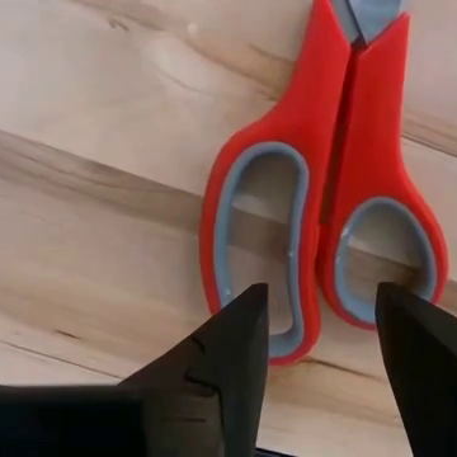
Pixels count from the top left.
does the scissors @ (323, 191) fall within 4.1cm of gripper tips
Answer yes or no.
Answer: Yes.
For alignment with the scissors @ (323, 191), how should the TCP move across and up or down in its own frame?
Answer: Left 0.2cm / up 2.5cm.
